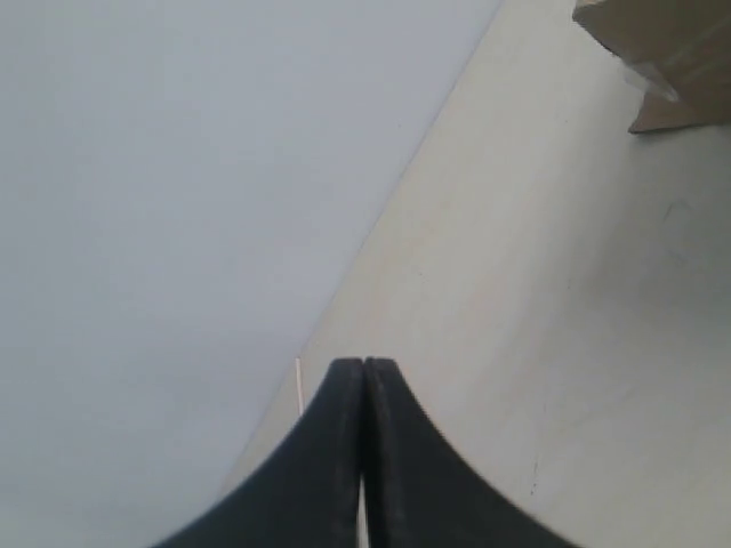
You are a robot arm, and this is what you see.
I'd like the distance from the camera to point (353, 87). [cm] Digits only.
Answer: 64.1
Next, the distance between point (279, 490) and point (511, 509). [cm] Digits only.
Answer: 2.8
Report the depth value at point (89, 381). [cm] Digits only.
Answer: 75.8
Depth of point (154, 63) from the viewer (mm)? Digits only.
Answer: 586
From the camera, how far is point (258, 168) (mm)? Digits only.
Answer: 664
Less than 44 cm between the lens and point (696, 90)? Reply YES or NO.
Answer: YES
